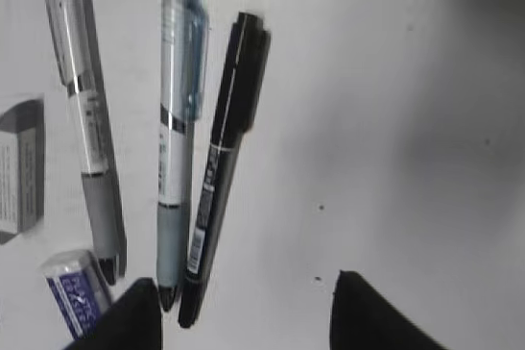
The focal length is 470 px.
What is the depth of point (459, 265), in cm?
19.7
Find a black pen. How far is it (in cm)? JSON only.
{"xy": [226, 155], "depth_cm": 18.6}
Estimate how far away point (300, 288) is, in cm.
21.2
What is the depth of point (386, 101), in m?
0.177
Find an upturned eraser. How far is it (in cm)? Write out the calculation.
Location: (22, 168)
Endpoints: (19, 102), (19, 234)
Span in the image = 234 - 102 = 132 px
Real span: about 5.5 cm
Depth = focal length * real span / span in the image = 470 * 5.5 / 132 = 19.6 cm
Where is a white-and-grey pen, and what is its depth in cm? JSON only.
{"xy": [91, 135], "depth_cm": 18.9}
